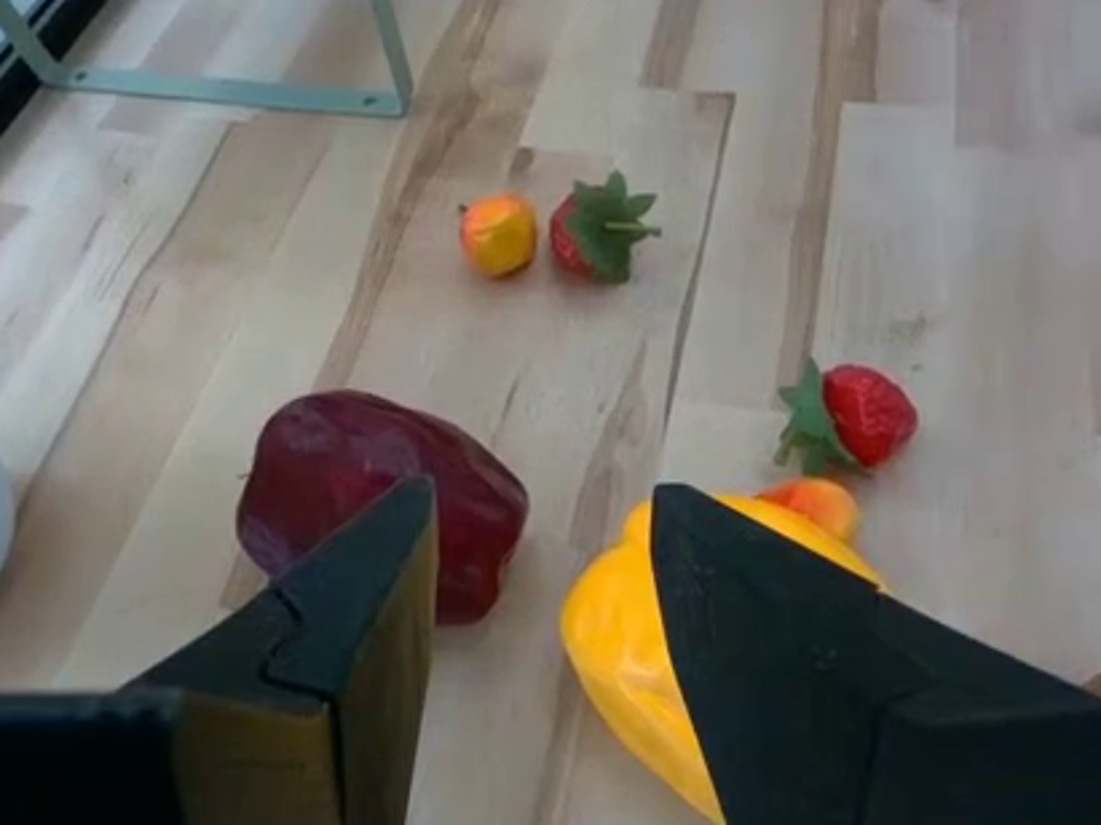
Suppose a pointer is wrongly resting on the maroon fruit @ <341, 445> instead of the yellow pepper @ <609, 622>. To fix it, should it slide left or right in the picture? Right
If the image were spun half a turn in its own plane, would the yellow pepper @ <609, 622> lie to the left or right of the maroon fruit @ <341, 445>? Left
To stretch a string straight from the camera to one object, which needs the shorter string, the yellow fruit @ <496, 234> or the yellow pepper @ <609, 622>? The yellow pepper
